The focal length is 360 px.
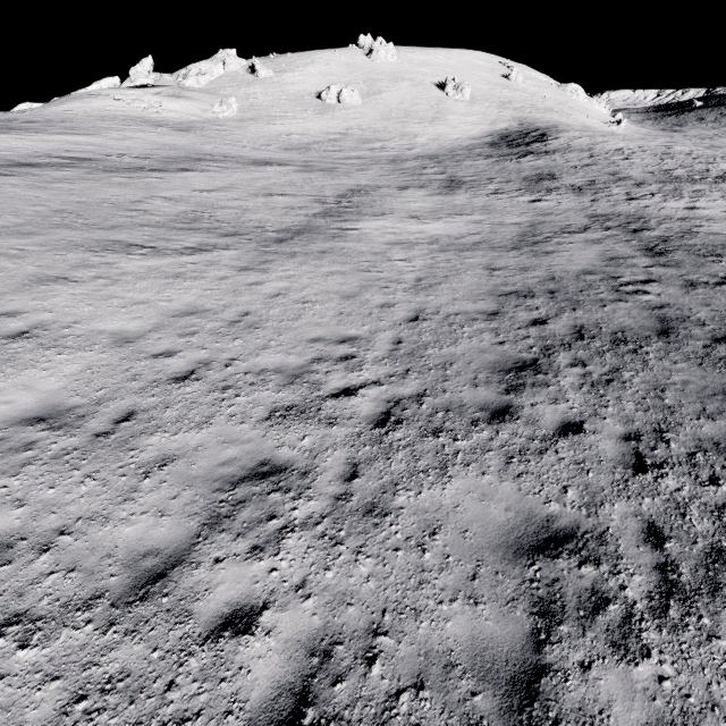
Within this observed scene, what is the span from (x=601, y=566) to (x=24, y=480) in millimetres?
7885

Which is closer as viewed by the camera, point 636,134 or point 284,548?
point 284,548

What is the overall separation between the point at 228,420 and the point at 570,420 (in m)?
6.13

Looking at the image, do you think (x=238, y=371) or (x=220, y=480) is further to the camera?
(x=238, y=371)

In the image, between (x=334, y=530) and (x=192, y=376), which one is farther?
(x=192, y=376)

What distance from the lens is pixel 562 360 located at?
322 inches

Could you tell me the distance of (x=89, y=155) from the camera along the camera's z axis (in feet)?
82.0

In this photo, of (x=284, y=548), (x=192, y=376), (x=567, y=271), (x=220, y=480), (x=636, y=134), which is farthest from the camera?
(x=636, y=134)

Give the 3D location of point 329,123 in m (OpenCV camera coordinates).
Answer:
(-5.28, -37.88, 57.31)

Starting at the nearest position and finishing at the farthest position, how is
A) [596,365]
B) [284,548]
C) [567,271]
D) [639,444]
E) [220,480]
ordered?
[284,548]
[220,480]
[639,444]
[596,365]
[567,271]

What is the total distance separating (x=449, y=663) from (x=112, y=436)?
5.82 m

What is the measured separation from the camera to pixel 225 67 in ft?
247

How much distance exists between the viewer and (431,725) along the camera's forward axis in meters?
3.28

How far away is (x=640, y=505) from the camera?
16.8ft

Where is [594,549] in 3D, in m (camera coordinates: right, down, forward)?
(2.94, 2.36, 4.60)

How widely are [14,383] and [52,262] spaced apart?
6.02 metres

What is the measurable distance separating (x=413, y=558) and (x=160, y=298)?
9.26 meters

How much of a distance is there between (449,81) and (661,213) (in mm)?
72925

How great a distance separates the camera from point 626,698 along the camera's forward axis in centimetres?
342

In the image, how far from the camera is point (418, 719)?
3.31 m

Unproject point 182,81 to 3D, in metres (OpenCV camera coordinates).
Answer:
(-34.05, -53.05, 68.31)

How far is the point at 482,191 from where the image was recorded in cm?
2498

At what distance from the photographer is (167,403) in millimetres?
6715
